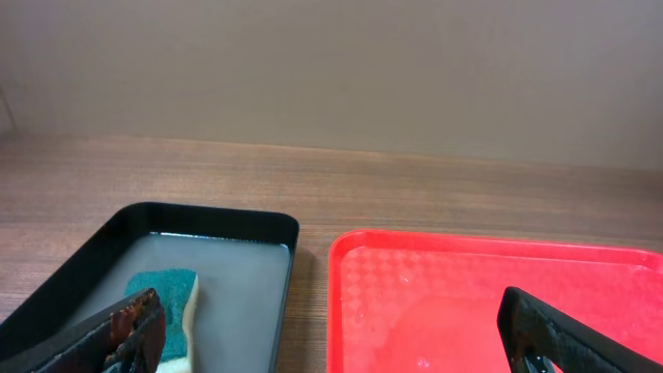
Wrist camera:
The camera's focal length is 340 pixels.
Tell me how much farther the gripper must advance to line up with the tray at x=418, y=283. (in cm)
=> ~19.2 centimeters
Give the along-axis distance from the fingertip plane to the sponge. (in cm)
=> ~14.0 centimeters
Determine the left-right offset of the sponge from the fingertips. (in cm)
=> Left: 13.0 centimeters
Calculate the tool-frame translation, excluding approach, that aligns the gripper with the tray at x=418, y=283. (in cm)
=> Right: 8.7 centimeters and down: 16.5 centimeters
